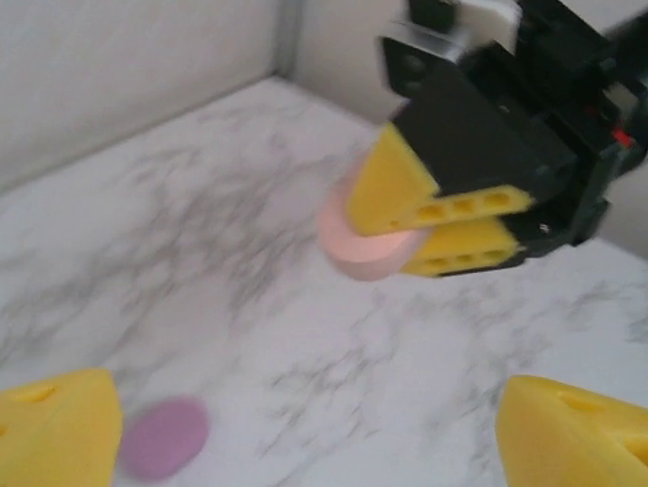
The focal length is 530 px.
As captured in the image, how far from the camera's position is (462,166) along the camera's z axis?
0.602 ft

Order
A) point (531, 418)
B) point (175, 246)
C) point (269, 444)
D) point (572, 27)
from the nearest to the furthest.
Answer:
1. point (531, 418)
2. point (572, 27)
3. point (269, 444)
4. point (175, 246)

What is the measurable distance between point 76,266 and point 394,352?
0.289 metres

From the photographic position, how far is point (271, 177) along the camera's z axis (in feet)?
1.995

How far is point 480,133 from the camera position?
0.187m

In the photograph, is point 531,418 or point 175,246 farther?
point 175,246

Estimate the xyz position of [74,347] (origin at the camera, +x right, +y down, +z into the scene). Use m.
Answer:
(-0.194, 0.080, 0.397)

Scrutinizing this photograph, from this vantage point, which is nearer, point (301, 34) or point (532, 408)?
point (532, 408)

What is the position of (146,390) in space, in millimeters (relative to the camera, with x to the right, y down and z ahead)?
(-132, 108, 382)

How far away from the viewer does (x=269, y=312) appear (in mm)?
459

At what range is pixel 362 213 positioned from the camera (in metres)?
0.205

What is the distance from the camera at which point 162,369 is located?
0.397 m

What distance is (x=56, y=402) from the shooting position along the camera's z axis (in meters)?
0.078

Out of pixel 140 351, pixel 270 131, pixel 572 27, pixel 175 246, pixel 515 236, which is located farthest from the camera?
pixel 270 131

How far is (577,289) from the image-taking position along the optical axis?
55.7 cm

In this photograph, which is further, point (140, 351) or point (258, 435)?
point (140, 351)

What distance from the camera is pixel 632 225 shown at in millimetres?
676

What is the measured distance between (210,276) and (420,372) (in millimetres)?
203

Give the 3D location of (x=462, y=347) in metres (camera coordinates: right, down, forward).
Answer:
(0.123, 0.092, 0.470)

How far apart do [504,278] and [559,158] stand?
1.278 feet

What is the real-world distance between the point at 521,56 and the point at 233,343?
314 millimetres

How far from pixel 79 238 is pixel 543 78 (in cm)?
43.0

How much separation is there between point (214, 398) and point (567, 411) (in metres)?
0.344
